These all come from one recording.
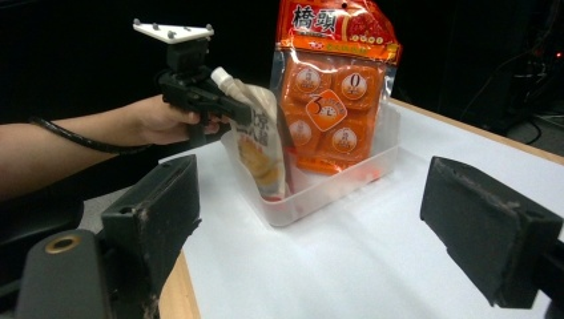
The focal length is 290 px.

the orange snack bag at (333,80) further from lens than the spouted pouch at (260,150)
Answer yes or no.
yes

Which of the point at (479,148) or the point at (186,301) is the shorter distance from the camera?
the point at (186,301)

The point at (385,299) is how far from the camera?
10.8 inches

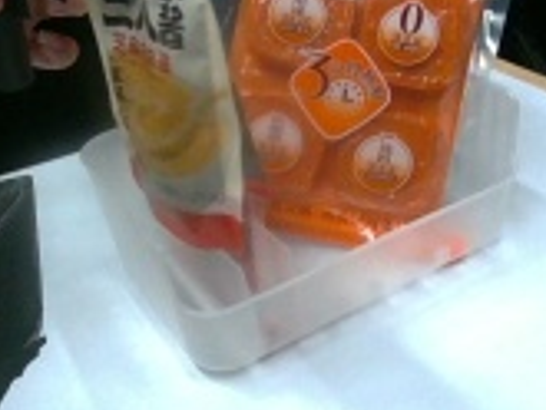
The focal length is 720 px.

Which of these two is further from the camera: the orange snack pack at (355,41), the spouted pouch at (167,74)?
the orange snack pack

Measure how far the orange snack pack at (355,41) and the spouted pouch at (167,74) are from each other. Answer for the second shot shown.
7.3 inches

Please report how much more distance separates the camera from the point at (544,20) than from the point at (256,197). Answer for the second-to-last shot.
39.0 inches

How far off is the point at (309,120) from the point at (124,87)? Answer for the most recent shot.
6.4 inches

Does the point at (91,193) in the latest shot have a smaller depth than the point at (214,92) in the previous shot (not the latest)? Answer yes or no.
no

